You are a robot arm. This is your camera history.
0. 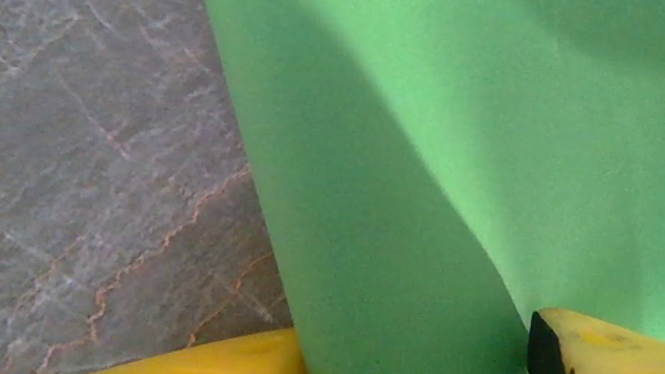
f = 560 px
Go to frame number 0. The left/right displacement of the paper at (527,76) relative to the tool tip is 0.7 inches to the right.
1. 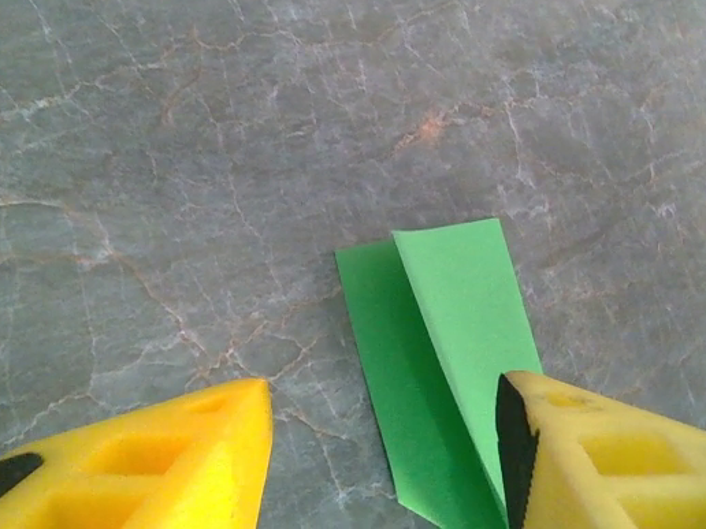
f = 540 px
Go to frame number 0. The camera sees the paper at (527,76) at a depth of 3.4 inches.
